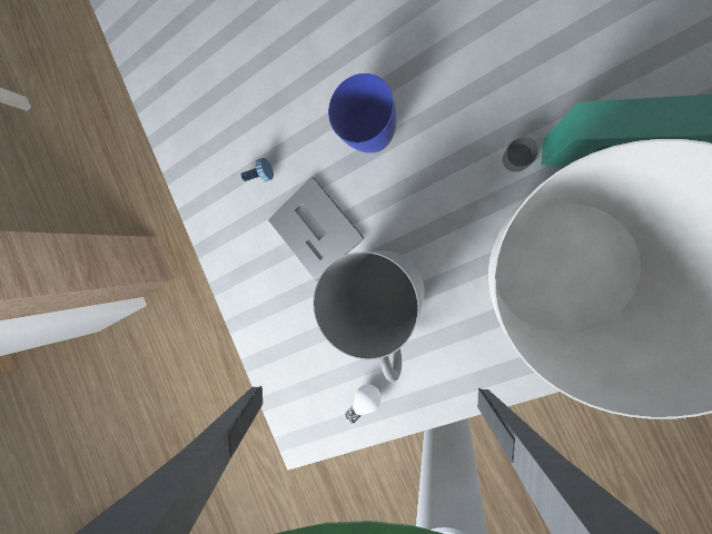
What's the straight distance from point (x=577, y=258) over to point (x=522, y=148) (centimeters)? 12.9
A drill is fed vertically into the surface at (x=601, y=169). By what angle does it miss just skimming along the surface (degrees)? 7
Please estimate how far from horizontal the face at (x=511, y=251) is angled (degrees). 0
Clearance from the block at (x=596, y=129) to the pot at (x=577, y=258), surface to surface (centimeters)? 2.2
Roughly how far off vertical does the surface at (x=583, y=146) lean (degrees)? 0
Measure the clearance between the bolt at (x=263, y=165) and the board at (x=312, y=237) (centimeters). 3.4
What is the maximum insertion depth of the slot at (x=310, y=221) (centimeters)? 0.6
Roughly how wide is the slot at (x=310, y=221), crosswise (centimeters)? 1.4
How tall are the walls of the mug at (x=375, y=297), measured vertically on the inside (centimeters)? 10.6
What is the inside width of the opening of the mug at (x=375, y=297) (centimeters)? 9.5
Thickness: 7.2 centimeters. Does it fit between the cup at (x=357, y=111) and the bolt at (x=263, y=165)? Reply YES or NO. YES
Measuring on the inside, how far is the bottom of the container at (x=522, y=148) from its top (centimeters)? 1.6
